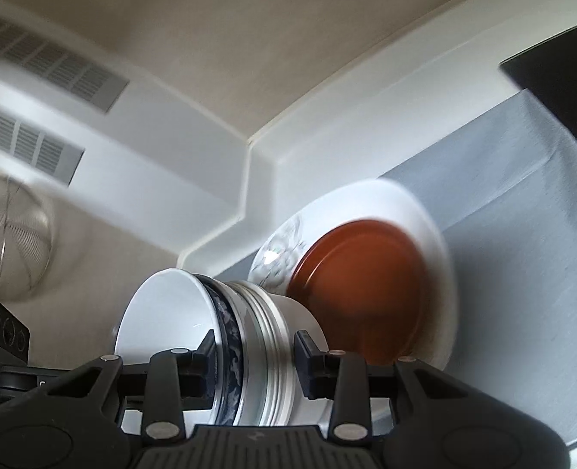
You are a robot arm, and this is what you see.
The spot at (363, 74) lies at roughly 14.8 in from the camera.
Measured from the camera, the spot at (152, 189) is 14.3 in away.
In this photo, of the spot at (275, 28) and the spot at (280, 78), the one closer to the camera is the spot at (275, 28).
